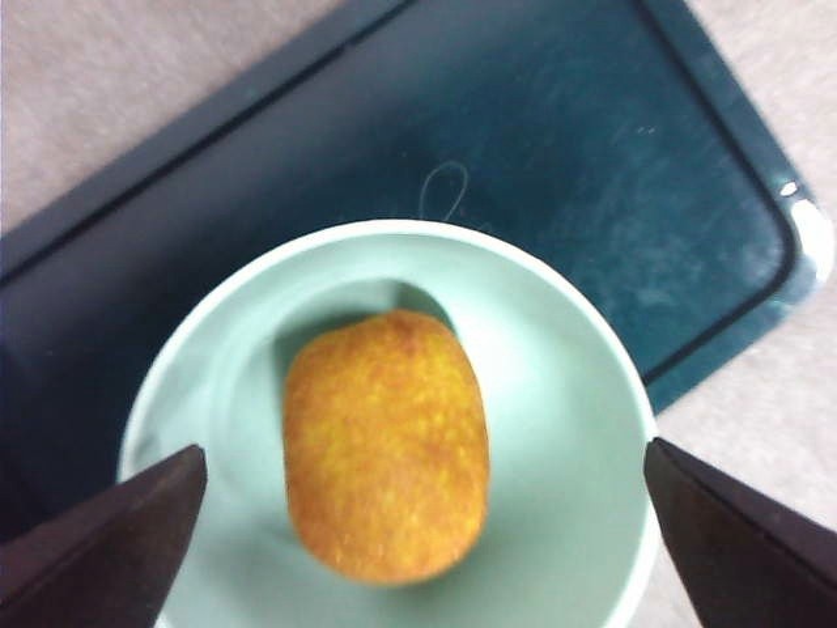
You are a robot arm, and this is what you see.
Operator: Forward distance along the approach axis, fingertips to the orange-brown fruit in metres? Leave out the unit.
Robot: 0.017
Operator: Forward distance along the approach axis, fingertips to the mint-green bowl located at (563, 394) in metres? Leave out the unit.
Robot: 0.046
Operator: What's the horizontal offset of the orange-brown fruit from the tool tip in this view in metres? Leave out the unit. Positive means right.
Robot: -0.011
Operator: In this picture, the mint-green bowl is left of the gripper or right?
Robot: right
